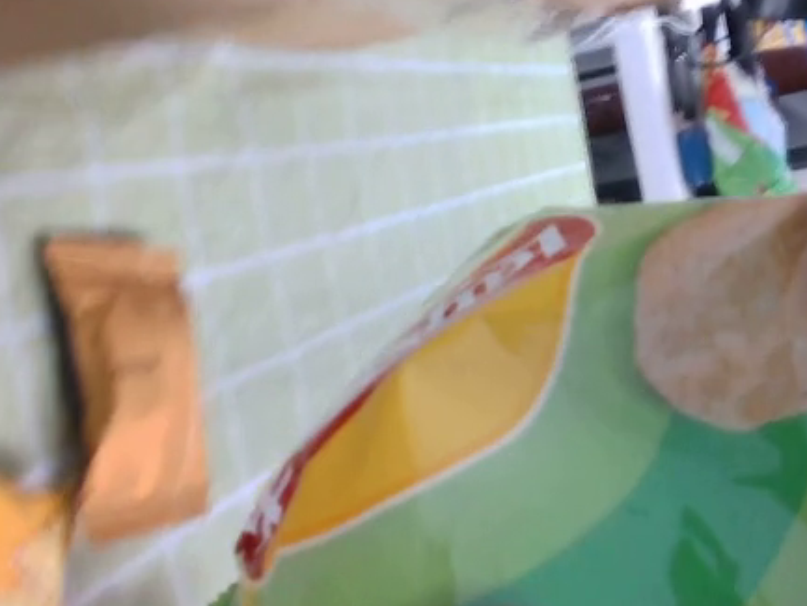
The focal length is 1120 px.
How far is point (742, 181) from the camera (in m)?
1.083
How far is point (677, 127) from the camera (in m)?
1.104
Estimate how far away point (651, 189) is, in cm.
106.0
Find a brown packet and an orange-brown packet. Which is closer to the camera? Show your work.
Brown packet: pixel (116, 288), depth ≈ 39.9 cm
Orange-brown packet: pixel (21, 524), depth ≈ 33.9 cm
Comparison: 33.9 < 39.9
Closer to the camera: orange-brown packet
